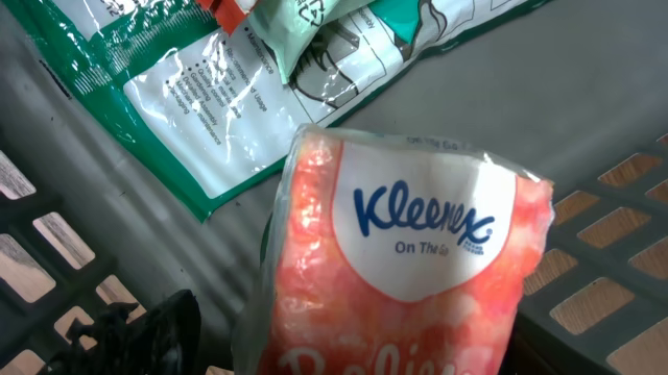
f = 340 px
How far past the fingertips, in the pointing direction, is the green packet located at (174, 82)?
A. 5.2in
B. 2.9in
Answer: B
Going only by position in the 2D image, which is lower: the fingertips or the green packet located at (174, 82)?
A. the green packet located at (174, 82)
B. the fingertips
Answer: B
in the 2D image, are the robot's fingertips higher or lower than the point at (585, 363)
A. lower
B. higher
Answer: B
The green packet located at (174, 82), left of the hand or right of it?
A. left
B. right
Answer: A
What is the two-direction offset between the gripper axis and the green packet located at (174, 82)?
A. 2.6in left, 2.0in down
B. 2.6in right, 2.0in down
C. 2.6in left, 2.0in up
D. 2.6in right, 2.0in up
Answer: C
